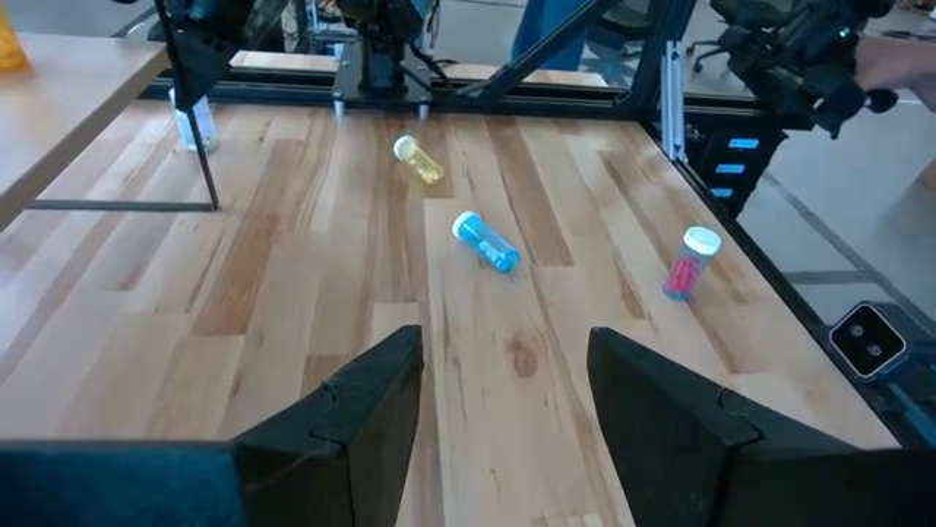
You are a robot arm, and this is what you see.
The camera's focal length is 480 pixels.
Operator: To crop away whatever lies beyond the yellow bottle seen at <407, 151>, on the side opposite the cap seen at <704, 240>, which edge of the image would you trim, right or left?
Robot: left
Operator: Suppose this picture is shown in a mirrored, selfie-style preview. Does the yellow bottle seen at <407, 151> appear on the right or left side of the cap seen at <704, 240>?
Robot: right
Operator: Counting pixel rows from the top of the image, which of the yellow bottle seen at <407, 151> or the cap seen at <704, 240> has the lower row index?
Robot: the yellow bottle
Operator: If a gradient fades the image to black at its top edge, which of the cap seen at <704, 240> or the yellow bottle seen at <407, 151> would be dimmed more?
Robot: the yellow bottle
